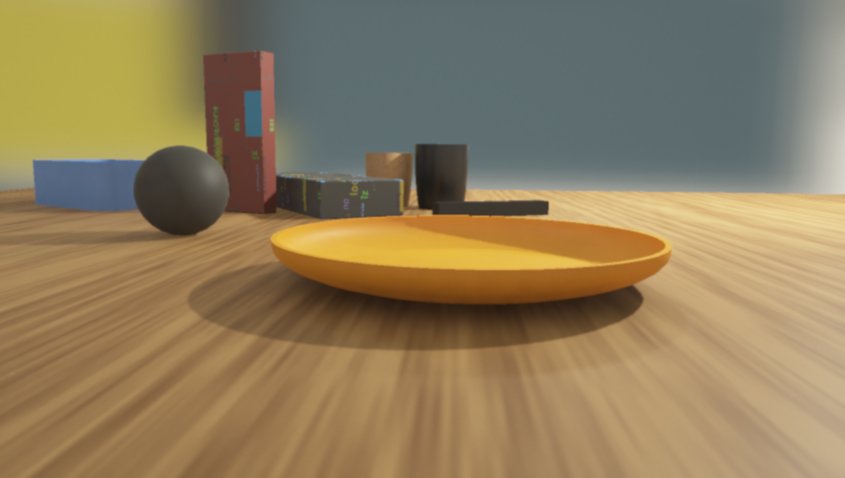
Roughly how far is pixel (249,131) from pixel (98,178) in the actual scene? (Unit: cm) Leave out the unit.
14.2
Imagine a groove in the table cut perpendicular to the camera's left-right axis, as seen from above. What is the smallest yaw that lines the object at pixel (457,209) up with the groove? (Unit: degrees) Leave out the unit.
69
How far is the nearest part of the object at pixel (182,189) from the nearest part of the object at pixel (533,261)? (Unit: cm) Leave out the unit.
10.6
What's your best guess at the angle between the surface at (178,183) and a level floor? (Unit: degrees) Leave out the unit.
78
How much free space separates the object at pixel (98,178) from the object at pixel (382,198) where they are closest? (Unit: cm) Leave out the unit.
7.8
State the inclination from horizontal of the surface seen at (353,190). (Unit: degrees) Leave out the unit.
90
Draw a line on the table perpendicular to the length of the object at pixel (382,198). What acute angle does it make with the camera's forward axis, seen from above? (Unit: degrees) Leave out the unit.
61
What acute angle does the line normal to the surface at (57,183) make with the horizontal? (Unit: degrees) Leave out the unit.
0
